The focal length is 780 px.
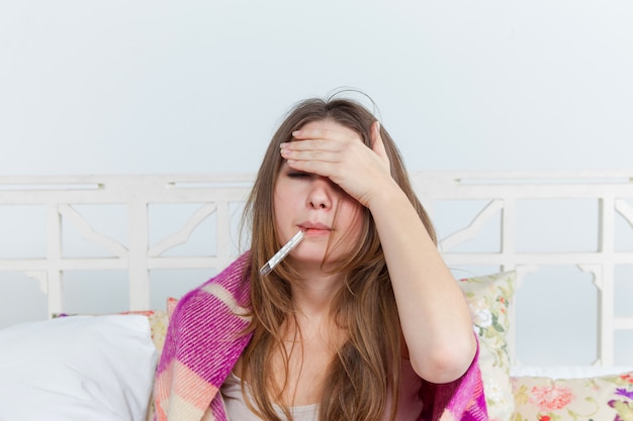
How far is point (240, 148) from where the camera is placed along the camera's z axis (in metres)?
2.53

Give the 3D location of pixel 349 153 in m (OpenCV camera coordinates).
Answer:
(0.05, -0.08, 1.10)

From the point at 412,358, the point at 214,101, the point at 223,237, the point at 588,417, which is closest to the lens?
the point at 412,358

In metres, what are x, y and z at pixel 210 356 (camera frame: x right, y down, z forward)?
(-0.17, 0.23, 1.24)

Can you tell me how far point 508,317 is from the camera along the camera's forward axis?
1.59 m

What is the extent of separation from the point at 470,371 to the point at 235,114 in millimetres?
1579

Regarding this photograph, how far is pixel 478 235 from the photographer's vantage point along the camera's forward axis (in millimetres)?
2748

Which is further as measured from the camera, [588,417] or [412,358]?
[588,417]

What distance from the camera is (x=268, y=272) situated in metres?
1.16

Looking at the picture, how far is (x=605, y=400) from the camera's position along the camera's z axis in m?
1.48

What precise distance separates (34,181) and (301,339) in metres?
1.02

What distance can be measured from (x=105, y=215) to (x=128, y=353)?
1221 mm

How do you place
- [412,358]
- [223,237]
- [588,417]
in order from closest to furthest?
[412,358]
[588,417]
[223,237]

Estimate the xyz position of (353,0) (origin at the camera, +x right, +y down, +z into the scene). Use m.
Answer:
(0.12, -0.68, 2.53)

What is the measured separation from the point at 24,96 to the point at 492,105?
5.08ft

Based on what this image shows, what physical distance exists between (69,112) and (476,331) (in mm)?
1649

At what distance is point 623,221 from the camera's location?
109 inches

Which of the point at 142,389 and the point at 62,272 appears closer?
the point at 142,389

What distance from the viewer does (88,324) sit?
1.52m

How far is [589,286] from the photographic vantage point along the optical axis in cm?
286

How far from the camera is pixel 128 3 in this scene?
2.55 m

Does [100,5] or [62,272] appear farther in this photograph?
[100,5]

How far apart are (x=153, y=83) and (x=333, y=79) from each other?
23.3 inches
